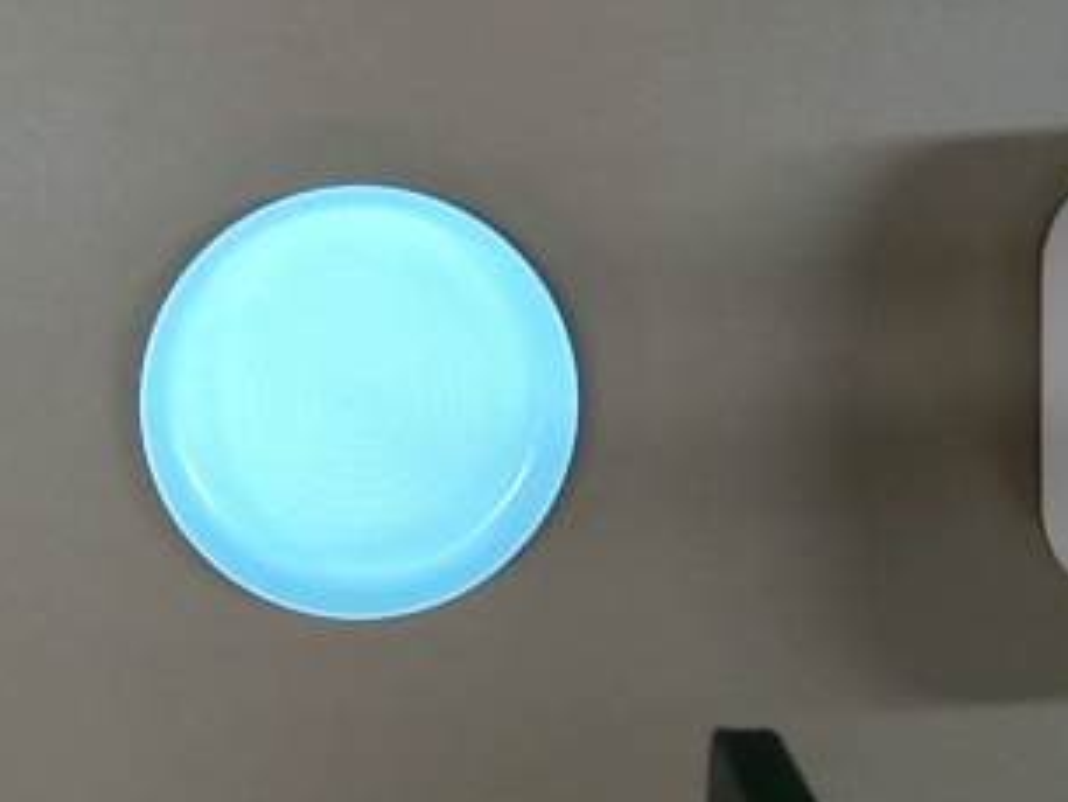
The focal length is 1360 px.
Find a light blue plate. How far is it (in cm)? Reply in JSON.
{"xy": [362, 362], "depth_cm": 58.8}
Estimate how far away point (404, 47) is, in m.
0.584
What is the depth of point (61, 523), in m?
0.595
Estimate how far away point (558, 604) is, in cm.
60.6
